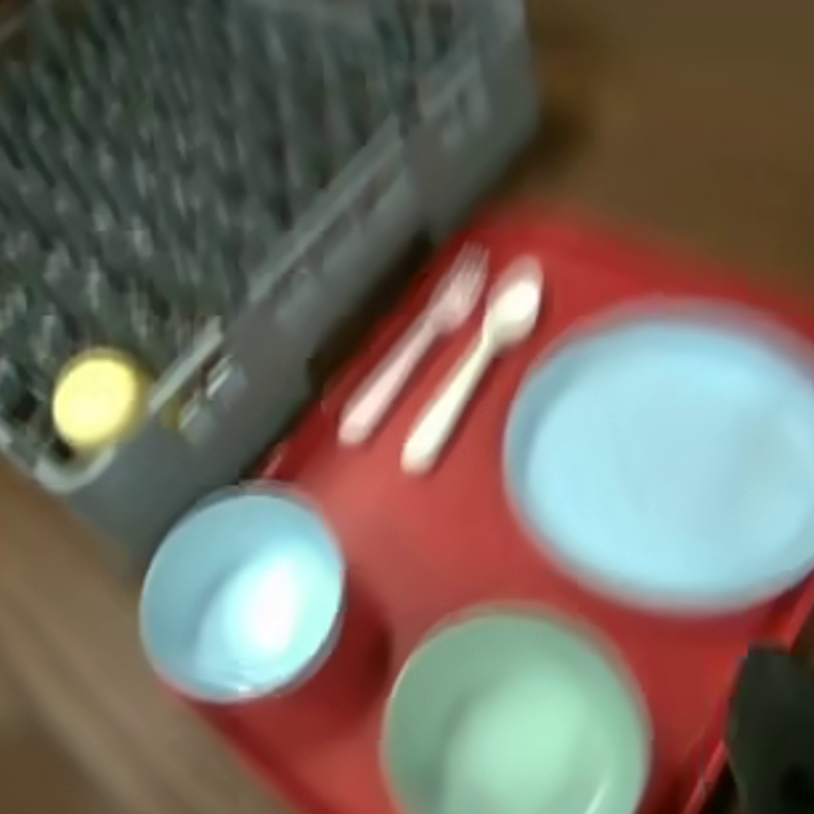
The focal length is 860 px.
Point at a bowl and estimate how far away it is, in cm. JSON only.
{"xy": [515, 722], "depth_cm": 43.9}
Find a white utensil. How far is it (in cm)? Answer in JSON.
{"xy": [515, 300], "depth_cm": 58.4}
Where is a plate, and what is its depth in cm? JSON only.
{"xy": [685, 446], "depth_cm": 50.0}
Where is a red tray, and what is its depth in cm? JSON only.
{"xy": [444, 555], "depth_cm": 50.6}
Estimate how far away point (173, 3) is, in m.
0.85
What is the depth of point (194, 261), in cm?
67.7
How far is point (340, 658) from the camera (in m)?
0.49
